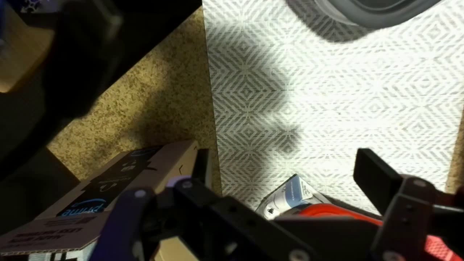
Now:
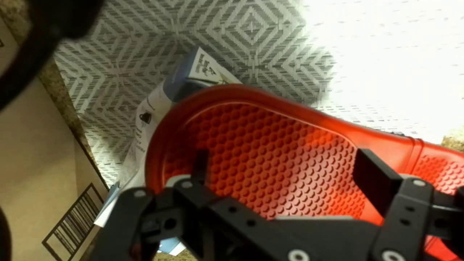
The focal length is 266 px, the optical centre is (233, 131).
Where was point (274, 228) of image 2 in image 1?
on the gripper
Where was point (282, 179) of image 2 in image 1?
hidden
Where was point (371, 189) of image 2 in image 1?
on the gripper
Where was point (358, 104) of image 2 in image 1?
hidden
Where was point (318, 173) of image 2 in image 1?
hidden
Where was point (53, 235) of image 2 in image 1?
out of view
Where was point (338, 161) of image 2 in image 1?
hidden
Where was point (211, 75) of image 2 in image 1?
[309, 195]
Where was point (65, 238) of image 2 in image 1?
out of view
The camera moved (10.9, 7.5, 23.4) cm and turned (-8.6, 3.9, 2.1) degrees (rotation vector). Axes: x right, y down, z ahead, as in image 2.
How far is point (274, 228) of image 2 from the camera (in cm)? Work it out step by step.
In image 1: it moves with the camera, so can't triangulate
Depth ≈ 8.0 cm
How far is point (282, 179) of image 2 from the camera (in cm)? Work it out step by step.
In image 1: hidden, so can't triangulate
Depth ≈ 17.8 cm
